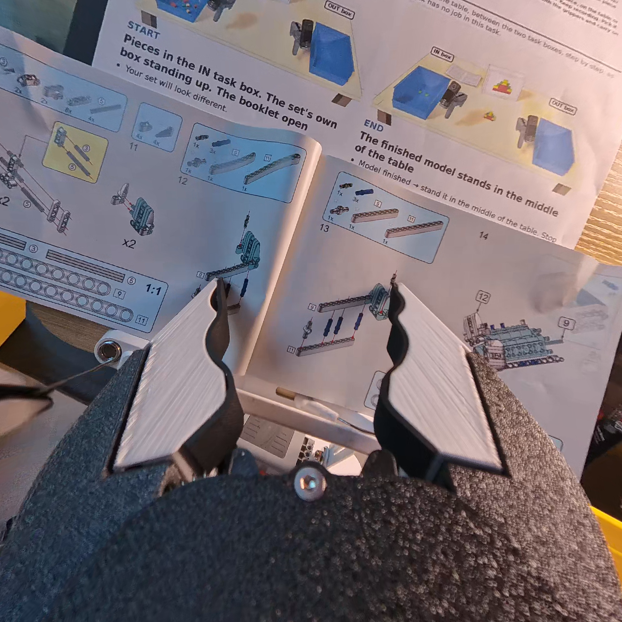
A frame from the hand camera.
Tell me how far it is between the printed sheet at (405, 92) and the booklet at (335, 252). Use mm. A rough figure will do. Number only. -> 94
Next, the distance between the spot at (116, 152) and the spot at (139, 8). Use mm. A rough figure will do. Number only. -> 73
What distance is there between the spot at (177, 122) and the spot at (99, 219) (mm)? A rough figure will do. Number only. -> 65
please estimate depth for the spot at (193, 43)
Use mm. A rough figure will do. Number only. -> 138
